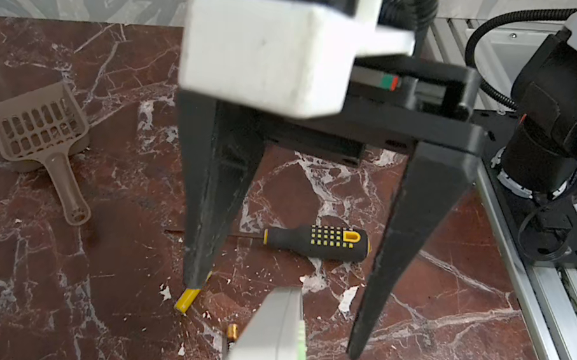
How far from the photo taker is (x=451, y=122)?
0.144 metres

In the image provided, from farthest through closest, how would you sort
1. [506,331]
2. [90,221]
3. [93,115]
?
[93,115]
[90,221]
[506,331]

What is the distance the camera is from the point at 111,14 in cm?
67.3

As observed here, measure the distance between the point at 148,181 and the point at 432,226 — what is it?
355 millimetres

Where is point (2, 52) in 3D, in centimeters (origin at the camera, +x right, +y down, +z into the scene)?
(-38.9, -16.2, 55.5)

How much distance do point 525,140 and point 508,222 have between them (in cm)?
7.8

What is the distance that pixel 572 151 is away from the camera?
40.4 centimetres

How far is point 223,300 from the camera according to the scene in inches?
14.48

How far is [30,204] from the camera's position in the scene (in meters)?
0.409

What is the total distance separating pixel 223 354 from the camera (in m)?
0.339

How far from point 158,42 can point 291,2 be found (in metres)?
0.573

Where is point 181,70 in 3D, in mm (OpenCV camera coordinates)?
(-23, -22, 90)

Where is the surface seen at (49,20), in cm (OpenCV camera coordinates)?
(-35.6, -22.2, 61.2)

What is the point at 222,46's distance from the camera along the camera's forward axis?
0.279ft

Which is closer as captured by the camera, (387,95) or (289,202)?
(387,95)

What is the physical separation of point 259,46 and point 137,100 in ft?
1.569

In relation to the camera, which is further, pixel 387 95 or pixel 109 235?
pixel 109 235

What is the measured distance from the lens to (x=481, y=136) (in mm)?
142

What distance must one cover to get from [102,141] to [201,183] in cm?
35.3

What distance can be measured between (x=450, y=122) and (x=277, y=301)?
0.078 m

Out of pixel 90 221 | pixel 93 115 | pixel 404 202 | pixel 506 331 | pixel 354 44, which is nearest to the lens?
pixel 354 44

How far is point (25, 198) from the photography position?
41.3 cm

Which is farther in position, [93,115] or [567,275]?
[93,115]
